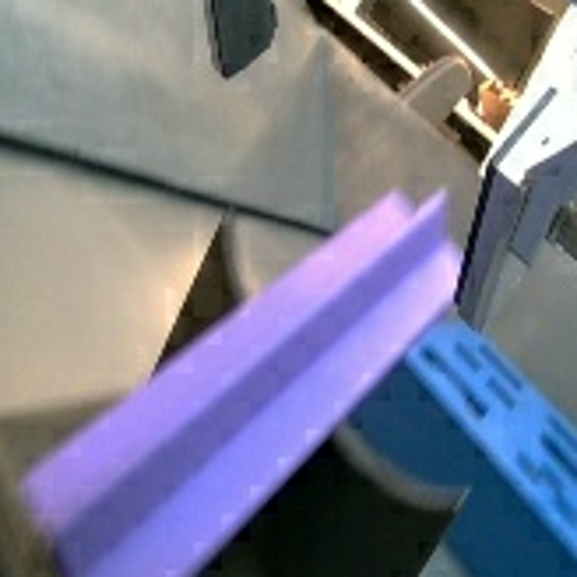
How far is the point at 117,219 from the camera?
1.165 ft

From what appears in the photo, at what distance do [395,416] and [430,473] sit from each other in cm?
3.2

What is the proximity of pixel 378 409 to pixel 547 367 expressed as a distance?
0.29 m

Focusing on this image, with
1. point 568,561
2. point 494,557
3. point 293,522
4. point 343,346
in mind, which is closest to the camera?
point 343,346

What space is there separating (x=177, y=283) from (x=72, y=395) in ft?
0.41

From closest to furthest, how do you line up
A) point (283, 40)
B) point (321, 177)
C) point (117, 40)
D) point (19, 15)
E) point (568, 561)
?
1. point (568, 561)
2. point (19, 15)
3. point (117, 40)
4. point (283, 40)
5. point (321, 177)

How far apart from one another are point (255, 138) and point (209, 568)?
0.39 meters

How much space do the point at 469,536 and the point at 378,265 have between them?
0.596 ft

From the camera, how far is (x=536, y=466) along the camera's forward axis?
0.33 meters

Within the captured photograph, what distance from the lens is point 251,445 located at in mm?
157

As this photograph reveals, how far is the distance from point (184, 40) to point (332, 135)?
0.866 feet

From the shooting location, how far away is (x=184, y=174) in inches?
17.67

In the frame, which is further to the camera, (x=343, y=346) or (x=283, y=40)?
(x=283, y=40)

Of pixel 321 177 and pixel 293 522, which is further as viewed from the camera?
pixel 321 177

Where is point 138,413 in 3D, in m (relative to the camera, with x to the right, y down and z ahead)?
(-0.041, 0.026, 0.157)

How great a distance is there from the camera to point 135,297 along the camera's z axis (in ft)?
1.00

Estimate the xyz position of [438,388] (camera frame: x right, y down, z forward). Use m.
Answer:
(0.090, 0.045, 0.325)

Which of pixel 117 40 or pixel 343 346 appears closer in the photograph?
pixel 343 346

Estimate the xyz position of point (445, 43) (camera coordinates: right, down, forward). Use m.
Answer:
(0.899, -1.054, 3.055)

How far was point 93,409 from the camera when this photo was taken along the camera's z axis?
21.3 centimetres

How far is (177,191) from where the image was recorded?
0.45m

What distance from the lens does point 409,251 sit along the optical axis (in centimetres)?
19.5

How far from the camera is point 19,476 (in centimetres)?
17.5
